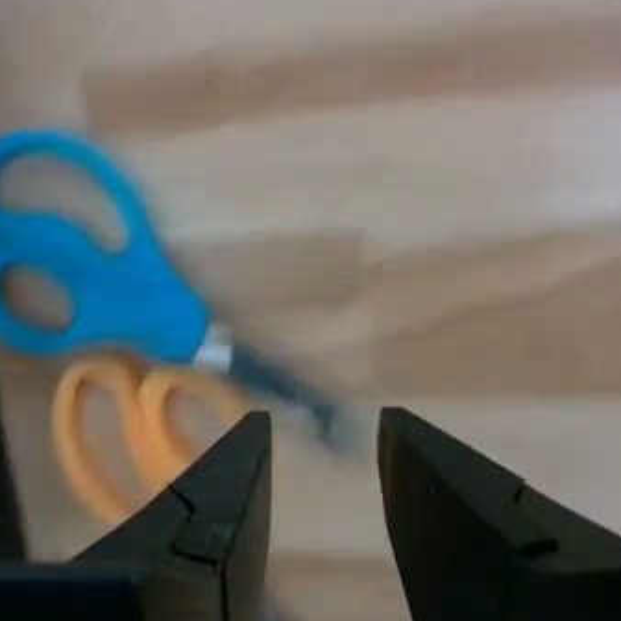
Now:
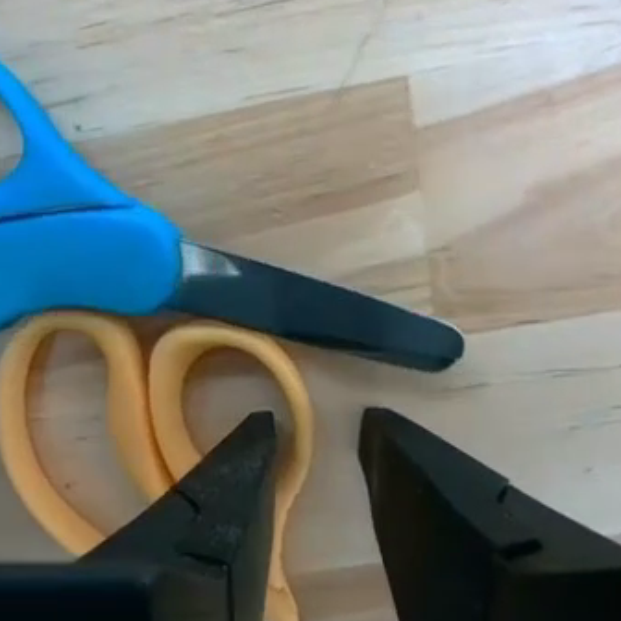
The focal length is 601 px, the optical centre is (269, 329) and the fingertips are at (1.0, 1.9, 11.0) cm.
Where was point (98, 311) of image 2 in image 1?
[144, 350]
